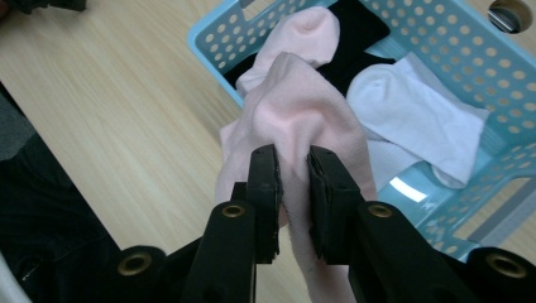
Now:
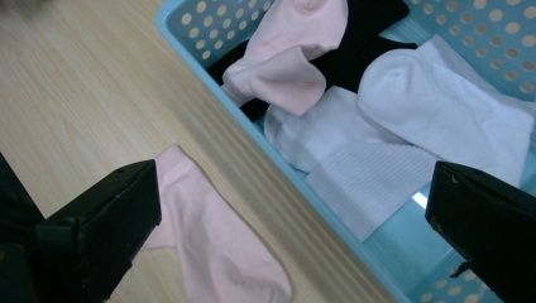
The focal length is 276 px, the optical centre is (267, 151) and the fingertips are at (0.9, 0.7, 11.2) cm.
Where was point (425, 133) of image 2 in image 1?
[398, 132]
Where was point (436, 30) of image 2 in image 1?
[411, 48]
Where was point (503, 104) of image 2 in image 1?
[461, 110]
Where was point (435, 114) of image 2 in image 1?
[407, 117]
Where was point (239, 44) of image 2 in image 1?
[249, 56]
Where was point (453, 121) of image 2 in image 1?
[420, 123]
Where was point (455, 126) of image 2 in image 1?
[422, 127]
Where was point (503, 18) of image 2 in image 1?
[459, 43]
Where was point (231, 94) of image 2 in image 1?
[243, 97]
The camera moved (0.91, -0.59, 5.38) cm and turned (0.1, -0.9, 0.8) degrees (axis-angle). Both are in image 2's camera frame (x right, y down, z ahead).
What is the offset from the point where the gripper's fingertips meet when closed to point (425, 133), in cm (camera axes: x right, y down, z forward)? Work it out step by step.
In image 1: (398, 132)
Lens distortion: small
With the camera's turn undone = (398, 132) rotated by (-0.1, 0.9, -0.8) degrees = (403, 130)
Disparity in x = 403 − 425 = -22 px
Pixels from centre = 403 − 267 = 136 px
Depth = (focal length × move right − pixels from centre × move ahead) / disparity = (276 × 0.91 − 136 × 5.38) / (-22) = (251.16 − 731.68) / (-22) = -480.52 / (-22) = 21.8 cm
Right of the camera = (x − centre x) × depth / focal length = (425 − 267) × 21.8 / 276 = 12.5 cm
Down from the camera = (y − centre y) × depth / focal length = (133 − 151) × 21.8 / 276 = -1.4 cm
Offset = (right, down, depth) − fingertips = (12.5, -1.4, 21.8) − (0.9, 0.7, 11.2) = (11.6, -2.1, 10.6) cm
If I closed now, would that point be between the fingertips? no
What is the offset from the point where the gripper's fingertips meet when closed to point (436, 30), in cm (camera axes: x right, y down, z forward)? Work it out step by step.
In image 1: (411, 48)
Lens distortion: small
With the camera's turn undone = (411, 48) rotated by (-0.1, 0.9, -0.8) degrees = (415, 46)
Disparity in x = 415 − 436 = -21 px
Pixels from centre = 415 − 267 = 148 px
Depth = (focal length × move right − pixels from centre × move ahead) / disparity = (276 × 0.91 − 148 × 5.38) / (-21) = (251.16 − 796.24) / (-21) = -545.08 / (-21) = 26.0 cm
Right of the camera ≈ 16.1 cm
Down from the camera ≈ -11.5 cm
Offset = (right, down, depth) − fingertips = (16.1, -11.5, 26.0) − (0.9, 0.7, 11.2) = (15.2, -12.2, 14.8) cm
If I closed now, would that point be between the fingertips? no
